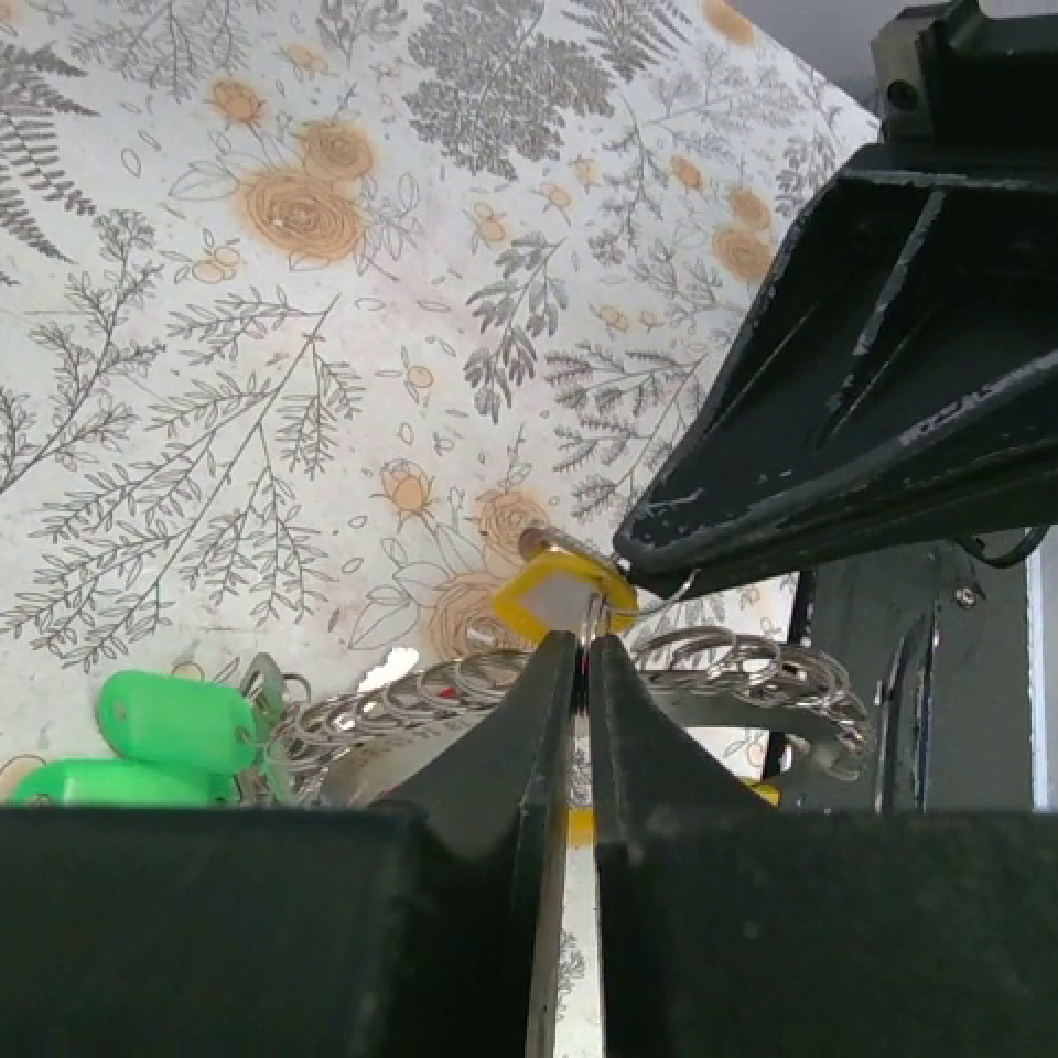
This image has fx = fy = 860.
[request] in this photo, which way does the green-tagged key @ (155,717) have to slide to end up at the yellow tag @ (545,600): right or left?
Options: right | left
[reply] right
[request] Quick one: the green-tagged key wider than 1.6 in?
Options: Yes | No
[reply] No
